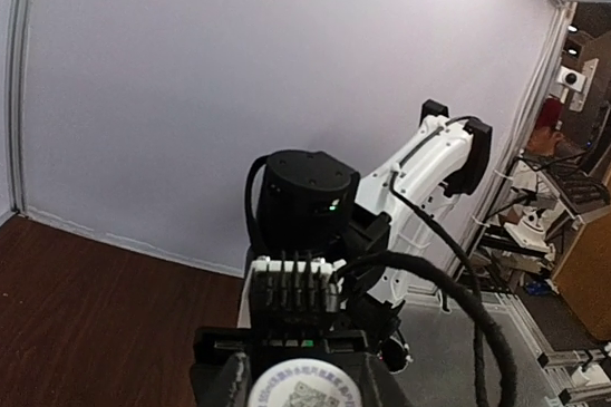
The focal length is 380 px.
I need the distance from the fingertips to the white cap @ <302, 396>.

~1.3 cm

